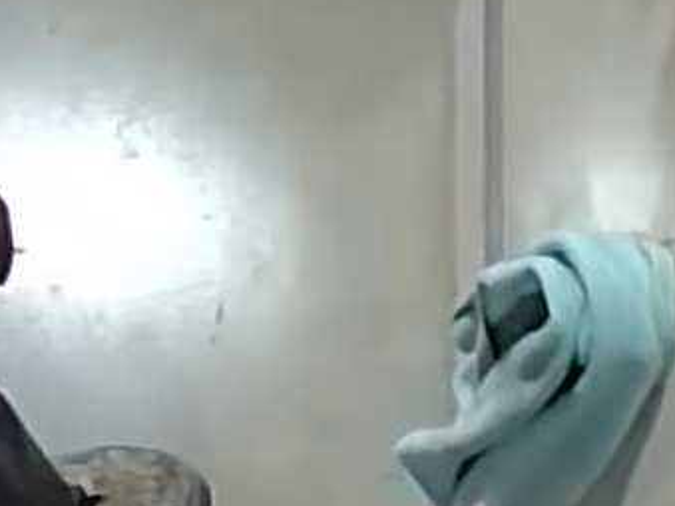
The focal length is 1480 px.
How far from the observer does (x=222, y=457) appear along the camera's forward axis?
4.630 feet

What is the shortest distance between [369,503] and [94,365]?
0.987 ft

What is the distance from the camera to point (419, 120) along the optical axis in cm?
147.9

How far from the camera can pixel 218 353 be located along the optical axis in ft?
4.738

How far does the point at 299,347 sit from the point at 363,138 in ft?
0.750

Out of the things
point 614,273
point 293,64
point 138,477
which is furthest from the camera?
point 293,64

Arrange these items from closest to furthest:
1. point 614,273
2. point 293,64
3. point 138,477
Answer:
point 614,273 → point 138,477 → point 293,64

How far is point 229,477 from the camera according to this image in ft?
4.607

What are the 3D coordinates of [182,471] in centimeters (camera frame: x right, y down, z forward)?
(-14.5, 20.4, 137.2)

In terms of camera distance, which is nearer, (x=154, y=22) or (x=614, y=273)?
(x=614, y=273)

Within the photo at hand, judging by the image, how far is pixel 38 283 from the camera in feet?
4.793

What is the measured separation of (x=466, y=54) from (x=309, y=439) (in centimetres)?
39.9

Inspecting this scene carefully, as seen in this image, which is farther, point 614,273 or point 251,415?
point 251,415

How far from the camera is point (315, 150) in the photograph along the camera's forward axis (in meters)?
1.531

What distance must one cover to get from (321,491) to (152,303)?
0.823 feet

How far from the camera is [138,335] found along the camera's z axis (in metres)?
1.451

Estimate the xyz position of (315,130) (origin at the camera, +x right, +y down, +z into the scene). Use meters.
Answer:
(-0.023, -0.126, 1.523)

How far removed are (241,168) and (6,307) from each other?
277mm

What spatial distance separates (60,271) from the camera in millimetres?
1464

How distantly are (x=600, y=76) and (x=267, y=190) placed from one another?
1.145ft

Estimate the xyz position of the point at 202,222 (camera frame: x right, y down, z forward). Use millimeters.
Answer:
(-136, -31, 1480)

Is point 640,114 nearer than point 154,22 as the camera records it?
Yes

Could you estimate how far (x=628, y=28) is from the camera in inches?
52.84
